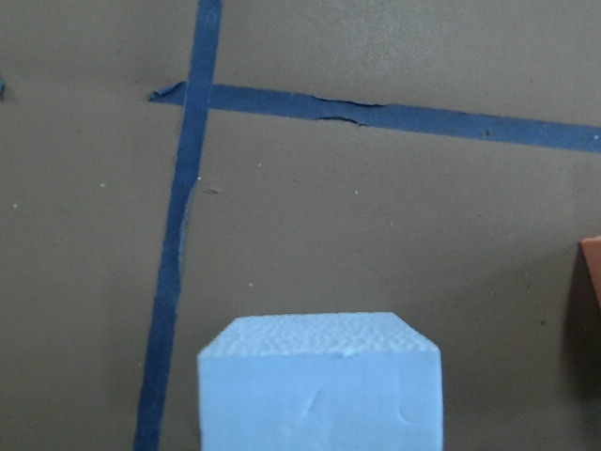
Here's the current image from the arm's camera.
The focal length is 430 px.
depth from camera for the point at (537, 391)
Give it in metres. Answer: Looks like 0.161 metres.
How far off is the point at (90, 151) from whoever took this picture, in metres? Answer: Estimated at 0.170 metres.
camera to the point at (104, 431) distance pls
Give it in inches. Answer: Looks like 6.5 inches.
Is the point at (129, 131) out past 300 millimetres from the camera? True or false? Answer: False
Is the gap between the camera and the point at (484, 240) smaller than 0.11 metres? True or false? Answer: False
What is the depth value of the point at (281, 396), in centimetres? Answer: 10.5 centimetres or so.
